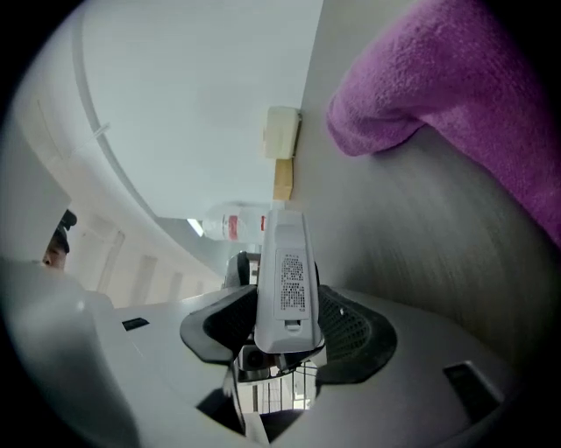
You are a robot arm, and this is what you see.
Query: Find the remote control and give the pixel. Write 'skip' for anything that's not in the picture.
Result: (287, 281)
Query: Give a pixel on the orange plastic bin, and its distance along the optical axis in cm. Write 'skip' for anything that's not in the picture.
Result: skip
